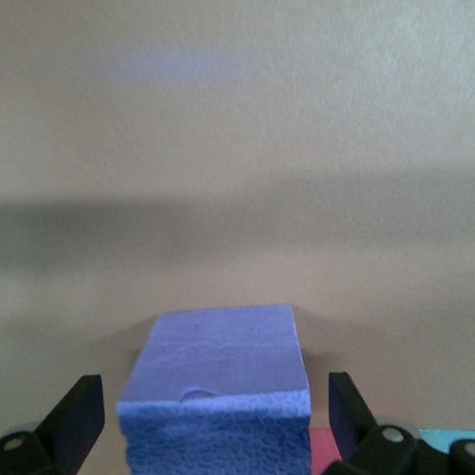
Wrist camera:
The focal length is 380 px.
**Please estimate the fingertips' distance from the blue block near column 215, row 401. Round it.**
5 cm.

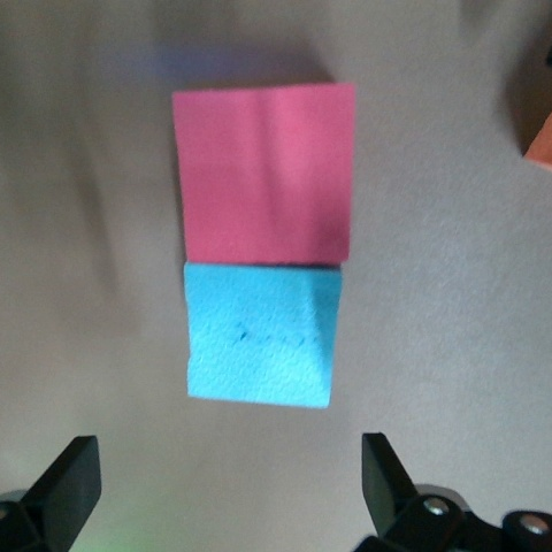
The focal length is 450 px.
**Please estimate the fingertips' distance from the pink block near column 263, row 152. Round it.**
10 cm.

